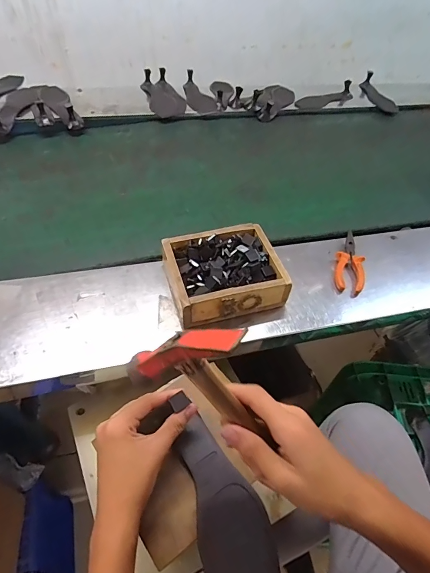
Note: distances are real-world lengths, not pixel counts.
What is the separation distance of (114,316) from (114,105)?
74.3 centimetres

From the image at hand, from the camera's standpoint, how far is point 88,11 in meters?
1.55

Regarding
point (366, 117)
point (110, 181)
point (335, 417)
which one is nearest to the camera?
point (335, 417)

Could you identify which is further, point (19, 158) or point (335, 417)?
point (19, 158)

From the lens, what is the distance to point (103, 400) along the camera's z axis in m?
0.58

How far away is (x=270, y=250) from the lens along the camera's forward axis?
583 mm

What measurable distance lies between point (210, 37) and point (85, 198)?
140.8cm

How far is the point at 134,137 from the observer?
945 mm

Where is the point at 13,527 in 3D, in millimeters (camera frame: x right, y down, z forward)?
(-425, 508, 728)

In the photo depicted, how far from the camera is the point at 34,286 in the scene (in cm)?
57.7

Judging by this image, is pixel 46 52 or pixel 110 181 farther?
pixel 46 52

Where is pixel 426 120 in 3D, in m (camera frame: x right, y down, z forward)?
(0.761, -0.597, 1.242)

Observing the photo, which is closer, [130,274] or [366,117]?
[130,274]

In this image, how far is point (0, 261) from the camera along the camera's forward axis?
0.66 m

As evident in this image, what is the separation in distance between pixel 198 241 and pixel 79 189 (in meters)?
0.38

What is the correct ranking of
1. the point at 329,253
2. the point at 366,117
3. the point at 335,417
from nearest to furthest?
the point at 335,417
the point at 329,253
the point at 366,117

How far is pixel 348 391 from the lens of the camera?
2.599 feet

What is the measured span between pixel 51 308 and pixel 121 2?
65.56 inches

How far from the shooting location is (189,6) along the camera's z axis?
1.62 m

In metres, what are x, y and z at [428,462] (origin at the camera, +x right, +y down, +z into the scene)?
(0.390, 0.322, 0.630)

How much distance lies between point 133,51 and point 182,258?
62.03 inches

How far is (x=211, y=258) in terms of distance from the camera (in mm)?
574

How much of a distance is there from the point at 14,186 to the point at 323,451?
0.84m
